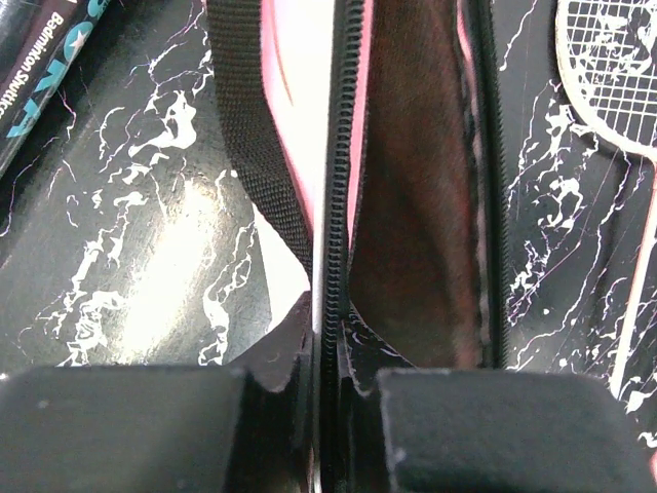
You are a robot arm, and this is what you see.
The stiffer zip at x=331, y=236 nearer to the lens than the glossy marbled table at x=154, y=267? Return a boolean.
=> true
How far does the spot at x=219, y=313 lie from the point of view of this shot? No need to be exact.
=> In this image, the depth of the spot at x=219, y=313 is roughly 0.30 m.
How far does the stiffer zip at x=331, y=236 sit from the spot at x=205, y=249? No need to be exact.
=> The stiffer zip at x=331, y=236 lies at a distance from the spot at x=205, y=249 of about 0.22 m.
Is it the spot at x=473, y=446 or the spot at x=205, y=249 that's closer to the camera?
=> Looking at the spot at x=473, y=446 and the spot at x=205, y=249, what sits nearer the lens is the spot at x=473, y=446.
What's the camera depth reading for the spot at x=134, y=84? No need to be exact.
=> The camera's distance to the spot at x=134, y=84 comes out to 0.28 m.
dist the glossy marbled table at x=154, y=267 to the black tube at x=36, y=77? No need to be exact.
=> Going straight from the glossy marbled table at x=154, y=267 to the black tube at x=36, y=77 covers 0.14 m.
From where this photo was taken, how far away is the black tube at x=36, y=77? No need to be exact.
=> The black tube at x=36, y=77 is at a depth of 0.25 m.
